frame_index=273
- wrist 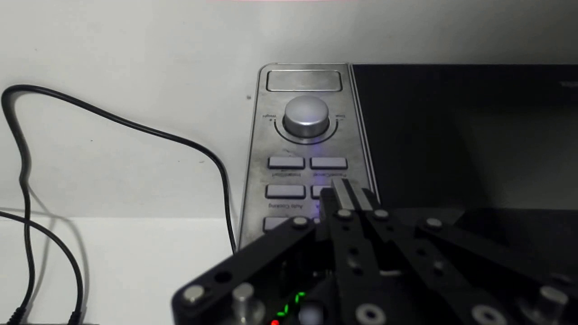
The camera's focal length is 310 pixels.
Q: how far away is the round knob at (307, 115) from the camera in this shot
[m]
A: 0.209
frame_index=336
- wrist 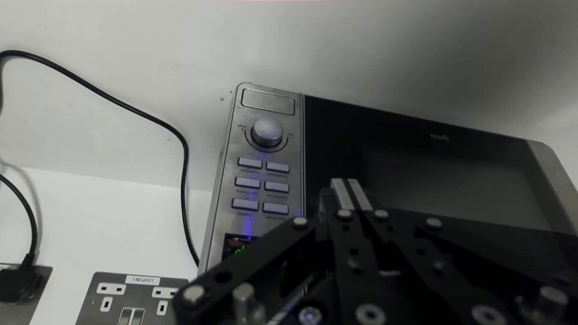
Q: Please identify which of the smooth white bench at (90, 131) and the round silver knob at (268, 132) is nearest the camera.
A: round silver knob
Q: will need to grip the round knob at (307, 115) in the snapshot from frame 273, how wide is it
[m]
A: 0.031
